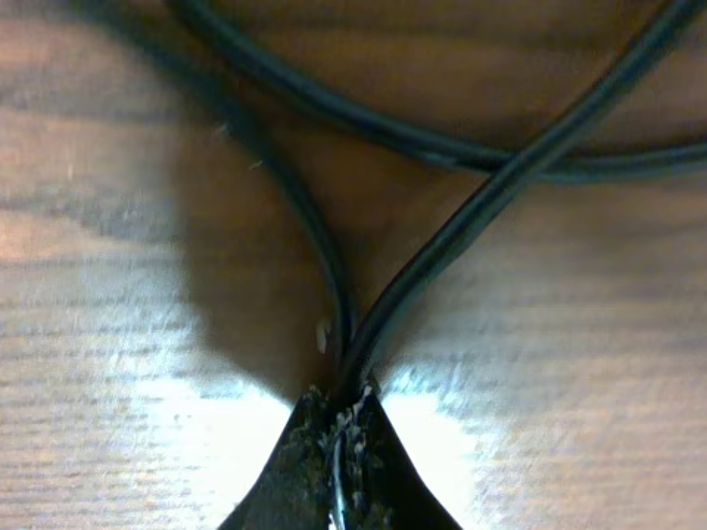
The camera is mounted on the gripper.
Report the point-to-point distance between the spot at pixel (x=703, y=112) and the spot at pixel (x=394, y=53). In cm, please. No need to be exact. Tell me briefly.
Approximately 5 cm.
Camera distance of the spot at pixel (x=522, y=225)? In cm, please. No need to be exact. Answer in a sentence.
The spot at pixel (x=522, y=225) sits about 8 cm away.
Can you tell how far the spot at pixel (x=394, y=53) is from the camera? In cm, please. No need to be exact. Answer in a sentence.
I'd estimate 7 cm.
Verify: the spot at pixel (x=140, y=455) has smaller depth from the camera than the spot at pixel (x=53, y=174). Write 1 for yes and 0 for no.
0
